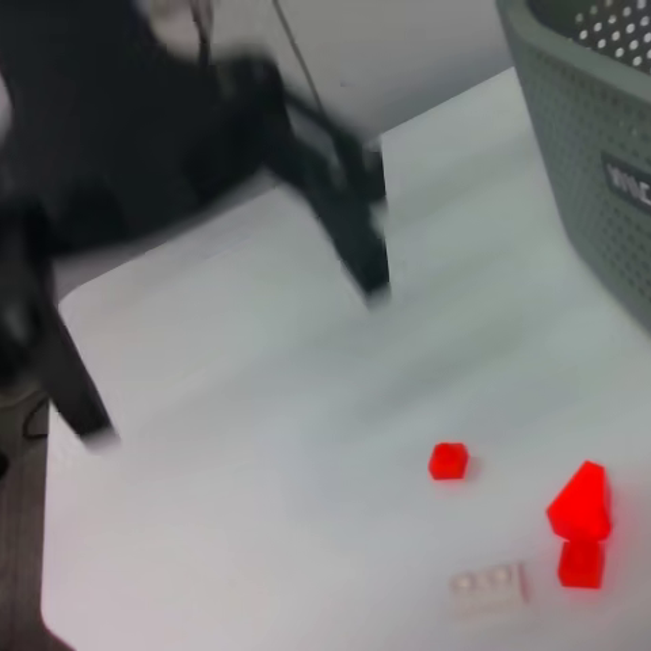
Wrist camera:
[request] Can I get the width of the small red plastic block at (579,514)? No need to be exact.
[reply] 2 cm
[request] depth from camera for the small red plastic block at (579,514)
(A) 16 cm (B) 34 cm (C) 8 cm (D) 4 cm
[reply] B
